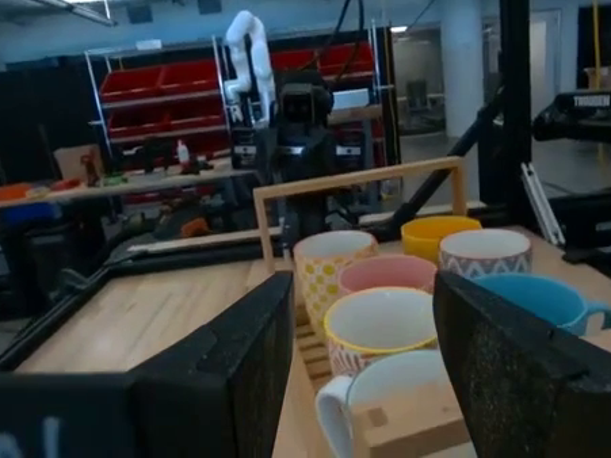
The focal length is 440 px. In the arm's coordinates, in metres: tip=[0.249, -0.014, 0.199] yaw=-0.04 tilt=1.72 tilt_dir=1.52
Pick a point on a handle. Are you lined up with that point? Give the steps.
Handle: pixel (331, 401)
Spot straight below the gripper: (387, 449)
Error right in the picture ≈ -0.024 m
Error up in the picture ≈ 0.123 m
Picture right, in the arm's axes = (cos(yaw), sin(yaw)) = (cos(-0.04), sin(-0.04)) = (0.999, -0.040)
Picture up, in the arm's axes = (-sin(yaw), cos(yaw)) = (0.040, 0.999)
Move = error right * picture right + error up * picture up = -0.024 * (0.999, -0.040) + 0.123 * (0.040, 0.999) = (-0.019, 0.124) m
Target = tip + move = (0.249, -0.014) + (-0.019, 0.124) = (0.230, 0.110) m
Length of the move = sqrt((-0.019)^2 + 0.124^2) = 0.125 m
Lined up (within 0.02 m)? 0.125 >= 0.02, so no
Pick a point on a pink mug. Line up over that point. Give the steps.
Pink mug: pixel (390, 270)
Spot straight below the gripper: (387, 449)
Error right in the picture ≈ 0.034 m
Error up in the picture ≈ 0.308 m
Picture right, in the arm's axes = (cos(yaw), sin(yaw)) = (cos(-0.04), sin(-0.04)) = (0.999, -0.040)
Picture up, in the arm's axes = (-sin(yaw), cos(yaw)) = (0.040, 0.999)
Move = error right * picture right + error up * picture up = 0.034 * (0.999, -0.040) + 0.308 * (0.040, 0.999) = (0.046, 0.306) m
Target = tip + move = (0.249, -0.014) + (0.046, 0.306) = (0.295, 0.292) m
Length of the move = sqrt(0.046^2 + 0.306^2) = 0.309 m
Lined up before the move (within 0.02 m)? 0.309 >= 0.02, so no
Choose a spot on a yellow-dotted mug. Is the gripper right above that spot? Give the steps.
Yellow-dotted mug: pixel (321, 259)
Spot straight below the gripper: (387, 449)
Error right in the picture ≈ -0.032 m
Error up in the picture ≈ 0.308 m
Picture right, in the arm's axes = (cos(yaw), sin(yaw)) = (cos(-0.04), sin(-0.04)) = (0.999, -0.040)
Picture up, in the arm's axes = (-sin(yaw), cos(yaw)) = (0.040, 0.999)
Move = error right * picture right + error up * picture up = -0.032 * (0.999, -0.040) + 0.308 * (0.040, 0.999) = (-0.020, 0.309) m
Target = tip + move = (0.249, -0.014) + (-0.020, 0.309) = (0.229, 0.295) m
Length of the move = sqrt((-0.020)^2 + 0.309^2) = 0.310 m
Lined up (within 0.02 m)? 0.310 >= 0.02, so no
